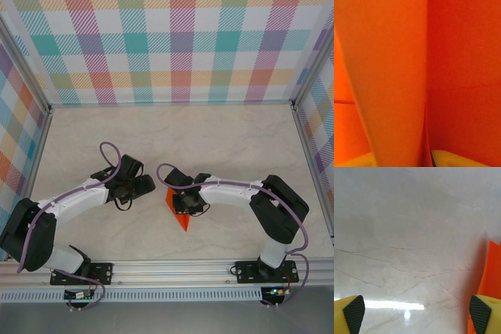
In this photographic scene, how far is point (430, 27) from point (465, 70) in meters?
0.018

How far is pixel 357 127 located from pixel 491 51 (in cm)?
5.5

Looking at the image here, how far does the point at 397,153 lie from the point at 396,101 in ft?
0.042

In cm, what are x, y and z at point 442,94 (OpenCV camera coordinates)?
(0.9, 0.4, 9.1)

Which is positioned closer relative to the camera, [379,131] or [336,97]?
[379,131]

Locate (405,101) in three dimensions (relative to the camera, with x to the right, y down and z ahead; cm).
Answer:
(-0.3, 0.5, 6.9)

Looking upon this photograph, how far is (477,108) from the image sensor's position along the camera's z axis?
92 millimetres

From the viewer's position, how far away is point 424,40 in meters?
0.082

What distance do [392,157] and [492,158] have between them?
4.7cm

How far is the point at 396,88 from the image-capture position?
0.209ft

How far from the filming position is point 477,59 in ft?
0.282

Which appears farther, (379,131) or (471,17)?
(471,17)

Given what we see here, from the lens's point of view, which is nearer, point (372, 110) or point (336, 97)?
point (372, 110)

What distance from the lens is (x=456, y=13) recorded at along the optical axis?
0.268 ft

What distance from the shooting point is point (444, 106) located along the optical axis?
93mm

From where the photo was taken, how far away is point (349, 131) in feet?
0.328

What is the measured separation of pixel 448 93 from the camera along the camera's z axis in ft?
0.299

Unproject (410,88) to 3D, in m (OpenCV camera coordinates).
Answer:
(-0.002, 0.001, 0.072)

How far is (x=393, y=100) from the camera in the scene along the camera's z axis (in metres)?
0.062

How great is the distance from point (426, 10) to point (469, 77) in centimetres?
2.6
